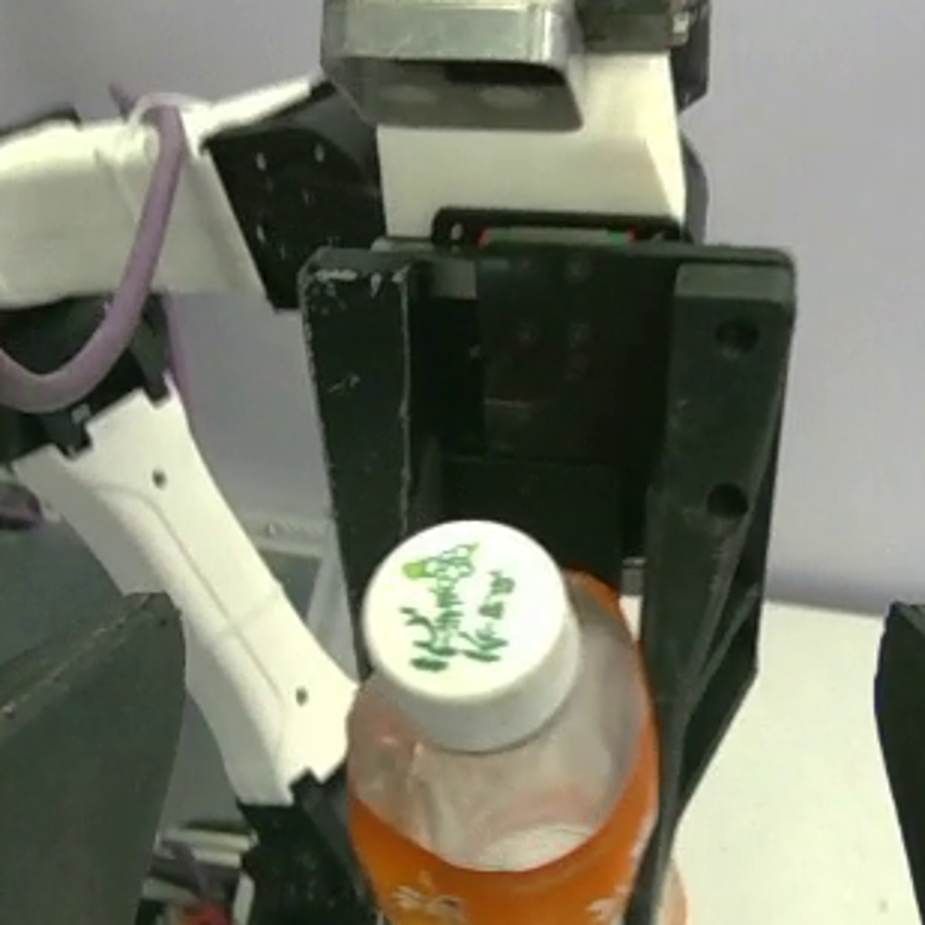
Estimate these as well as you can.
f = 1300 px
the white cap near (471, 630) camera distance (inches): 7.0
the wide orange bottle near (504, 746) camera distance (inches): 7.3
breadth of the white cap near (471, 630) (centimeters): 2.9
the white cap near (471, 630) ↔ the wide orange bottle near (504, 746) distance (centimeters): 2.0
